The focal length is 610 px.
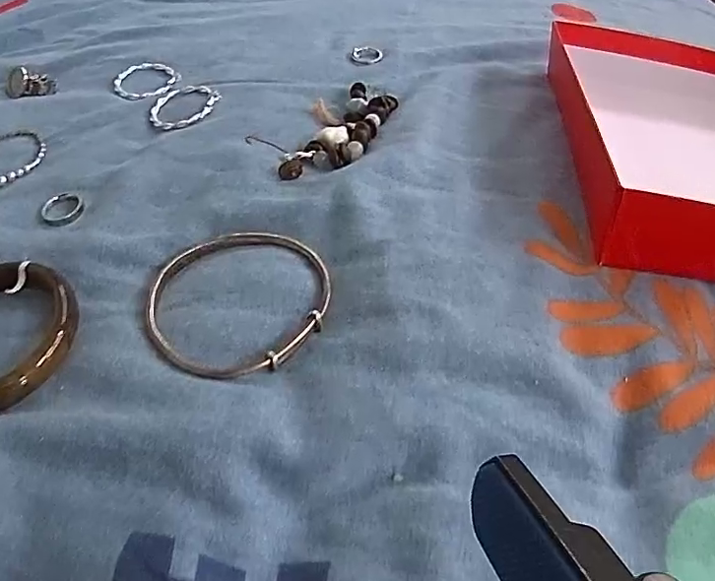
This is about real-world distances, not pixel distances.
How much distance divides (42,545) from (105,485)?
0.090 feet

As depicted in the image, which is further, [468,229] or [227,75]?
[227,75]

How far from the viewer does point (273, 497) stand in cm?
17.1

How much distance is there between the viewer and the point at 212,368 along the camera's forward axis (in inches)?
7.88

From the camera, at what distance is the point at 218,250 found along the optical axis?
0.240m

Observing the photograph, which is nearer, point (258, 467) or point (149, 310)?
point (258, 467)

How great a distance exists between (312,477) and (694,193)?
25.2 cm

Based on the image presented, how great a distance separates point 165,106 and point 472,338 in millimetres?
225

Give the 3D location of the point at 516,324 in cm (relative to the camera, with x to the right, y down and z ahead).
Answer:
(5.9, 1.2, 21.8)

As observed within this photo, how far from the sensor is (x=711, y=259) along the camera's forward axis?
0.749ft

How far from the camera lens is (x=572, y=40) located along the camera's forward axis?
0.367 meters

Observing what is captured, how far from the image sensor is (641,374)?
205mm

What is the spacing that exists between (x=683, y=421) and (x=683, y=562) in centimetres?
5.3

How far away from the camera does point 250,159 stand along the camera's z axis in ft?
0.930

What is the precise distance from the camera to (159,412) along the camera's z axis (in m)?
0.187

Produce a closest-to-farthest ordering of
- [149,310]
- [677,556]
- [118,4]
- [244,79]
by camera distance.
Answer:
[677,556] < [149,310] < [244,79] < [118,4]

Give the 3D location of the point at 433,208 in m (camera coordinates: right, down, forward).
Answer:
(0.033, -0.035, 0.259)
